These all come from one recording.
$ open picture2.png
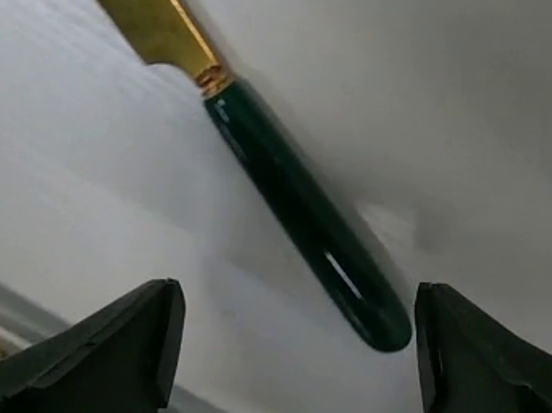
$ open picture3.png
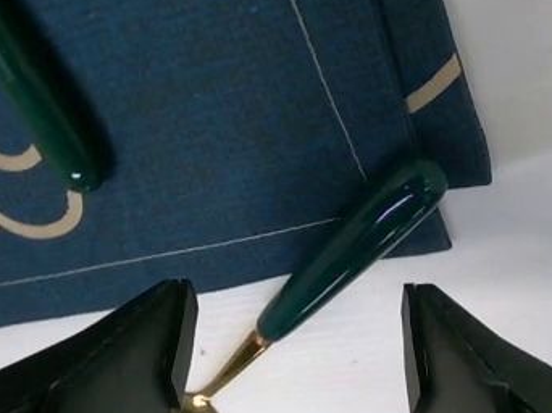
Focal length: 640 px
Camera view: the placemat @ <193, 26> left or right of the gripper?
Left.
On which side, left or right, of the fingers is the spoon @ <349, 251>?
Right.
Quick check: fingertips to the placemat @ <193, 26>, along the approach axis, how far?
Around 5.2 cm.
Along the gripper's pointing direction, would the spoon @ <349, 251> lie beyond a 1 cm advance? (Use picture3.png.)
Yes.
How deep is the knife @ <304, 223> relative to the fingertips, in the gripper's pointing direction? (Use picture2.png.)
Around 1.5 cm.
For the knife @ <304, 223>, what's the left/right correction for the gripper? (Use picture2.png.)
0.2 cm right.
